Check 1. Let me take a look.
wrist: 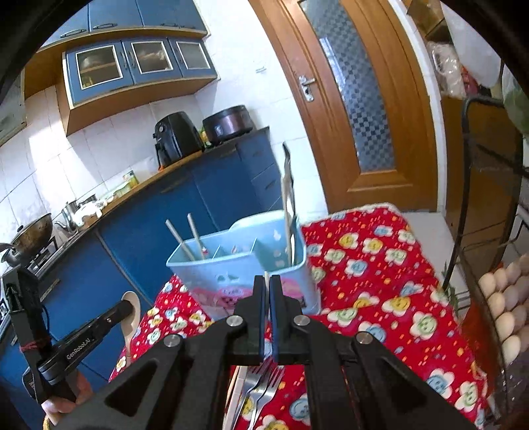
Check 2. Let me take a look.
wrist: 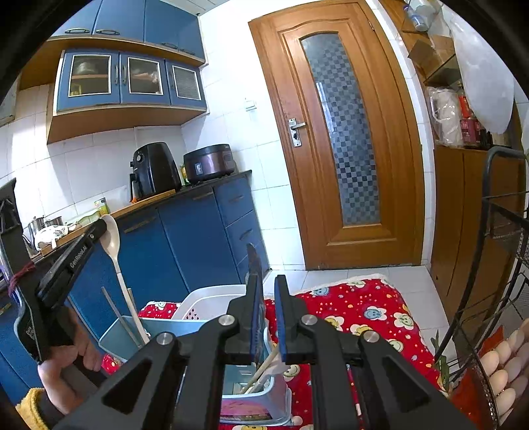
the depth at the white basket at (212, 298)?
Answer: Approx. 32.9 centimetres.
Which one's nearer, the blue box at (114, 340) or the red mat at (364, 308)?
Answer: The blue box.
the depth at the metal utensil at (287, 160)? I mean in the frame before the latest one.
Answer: Approx. 23.9 centimetres.
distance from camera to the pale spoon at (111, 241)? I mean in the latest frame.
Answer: Approx. 19.6 centimetres.
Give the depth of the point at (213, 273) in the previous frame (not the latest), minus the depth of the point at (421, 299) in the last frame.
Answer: -60.2 centimetres.
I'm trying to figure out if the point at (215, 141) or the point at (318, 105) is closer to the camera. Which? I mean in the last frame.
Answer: The point at (318, 105).
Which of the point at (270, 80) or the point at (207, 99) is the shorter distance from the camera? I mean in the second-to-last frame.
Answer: The point at (270, 80).
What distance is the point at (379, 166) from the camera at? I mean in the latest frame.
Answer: Approx. 102.3 centimetres.
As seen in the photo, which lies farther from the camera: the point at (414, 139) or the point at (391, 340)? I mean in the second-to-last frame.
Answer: The point at (414, 139).
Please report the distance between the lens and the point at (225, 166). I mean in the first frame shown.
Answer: Approx. 101.4 centimetres.
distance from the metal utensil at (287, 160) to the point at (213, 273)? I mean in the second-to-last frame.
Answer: Approx. 16.8 centimetres.
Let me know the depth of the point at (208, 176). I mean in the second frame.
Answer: Approx. 114.0 centimetres.
